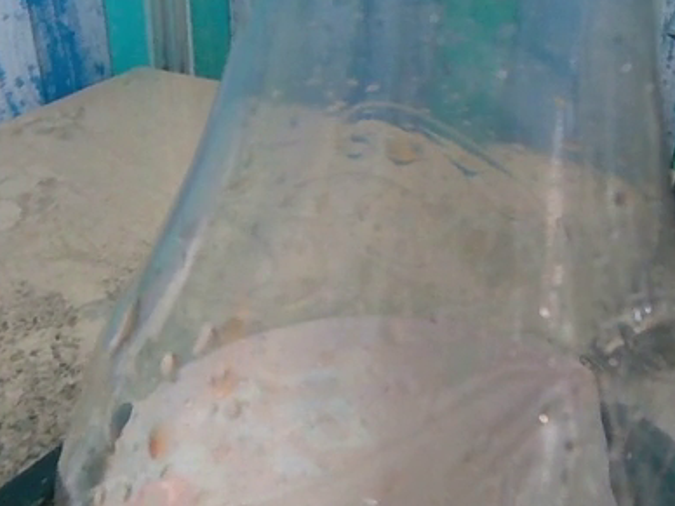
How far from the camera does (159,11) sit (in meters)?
0.76

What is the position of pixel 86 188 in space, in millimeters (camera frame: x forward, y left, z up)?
(499, 183, 47)

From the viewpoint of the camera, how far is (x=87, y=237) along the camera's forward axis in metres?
0.44

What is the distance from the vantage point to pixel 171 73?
0.73 meters

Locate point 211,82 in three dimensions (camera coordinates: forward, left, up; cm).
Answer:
(71.4, 13.3, 18.1)

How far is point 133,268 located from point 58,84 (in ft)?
1.12

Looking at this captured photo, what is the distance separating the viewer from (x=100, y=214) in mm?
468

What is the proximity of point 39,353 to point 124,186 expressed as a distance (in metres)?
0.18

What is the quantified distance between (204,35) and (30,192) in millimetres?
359

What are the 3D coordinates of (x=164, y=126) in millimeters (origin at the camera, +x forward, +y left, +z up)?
(606, 154, 114)

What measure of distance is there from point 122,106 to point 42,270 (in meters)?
0.28

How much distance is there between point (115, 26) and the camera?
716 millimetres

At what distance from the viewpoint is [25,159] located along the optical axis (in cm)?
53.8

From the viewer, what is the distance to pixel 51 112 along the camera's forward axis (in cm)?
62.2

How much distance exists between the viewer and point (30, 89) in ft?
2.09

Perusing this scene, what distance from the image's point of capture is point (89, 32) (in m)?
0.69
